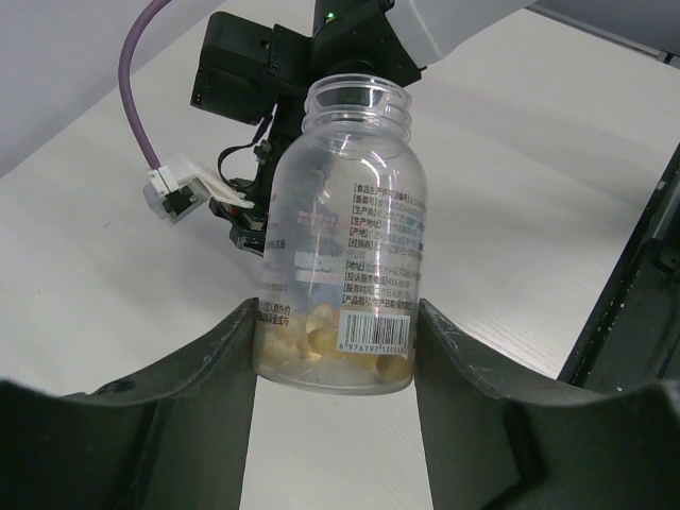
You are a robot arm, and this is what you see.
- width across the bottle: 1.9 in.
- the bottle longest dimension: 3.7 in.
